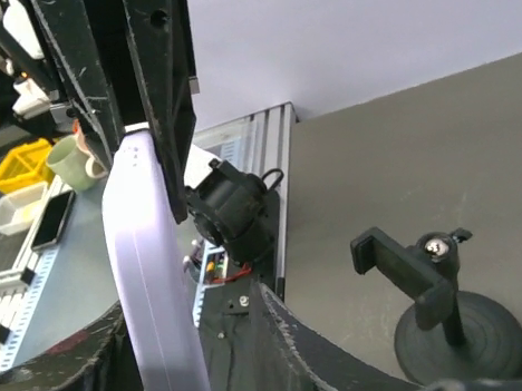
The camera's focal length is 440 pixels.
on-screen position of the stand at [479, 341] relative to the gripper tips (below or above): below
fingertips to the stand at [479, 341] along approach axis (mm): 100
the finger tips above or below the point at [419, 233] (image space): below
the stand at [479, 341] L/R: right
